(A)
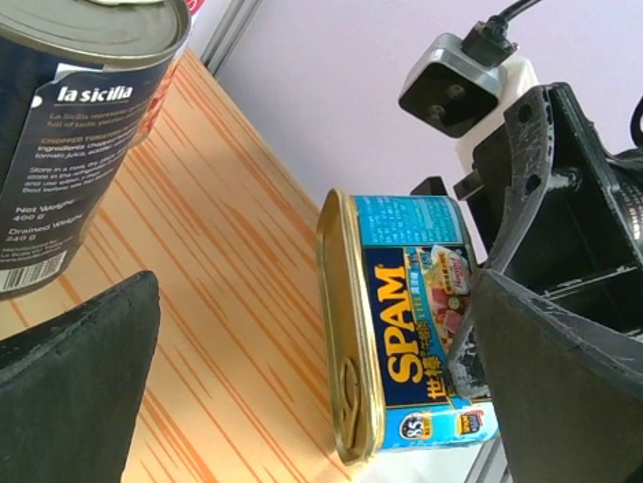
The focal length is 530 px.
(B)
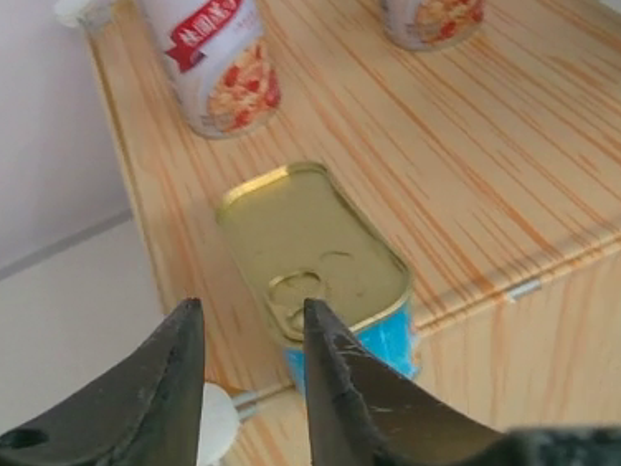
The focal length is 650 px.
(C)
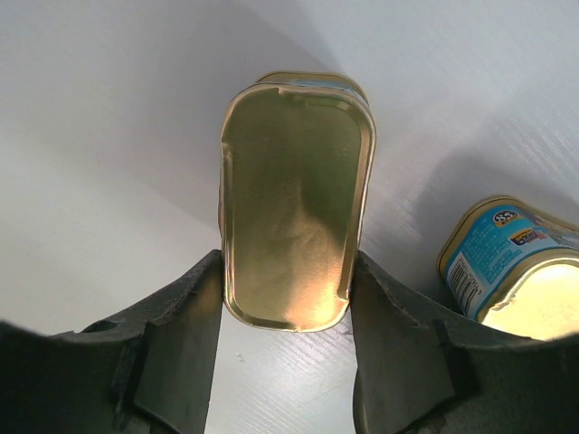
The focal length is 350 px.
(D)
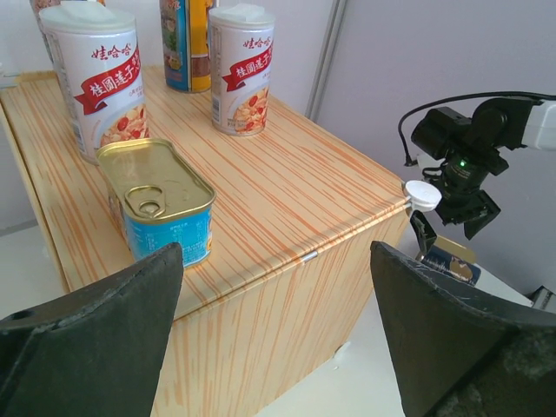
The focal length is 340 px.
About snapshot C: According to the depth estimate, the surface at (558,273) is 12.2 cm from the camera.
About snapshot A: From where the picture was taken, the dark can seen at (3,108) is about 12.1 cm away.
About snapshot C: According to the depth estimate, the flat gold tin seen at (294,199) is 12.1 cm from the camera.
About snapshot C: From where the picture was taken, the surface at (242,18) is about 14.7 cm away.
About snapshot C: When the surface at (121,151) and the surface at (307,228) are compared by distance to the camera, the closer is the surface at (307,228).
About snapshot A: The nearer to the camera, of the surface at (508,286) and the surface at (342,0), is the surface at (508,286).
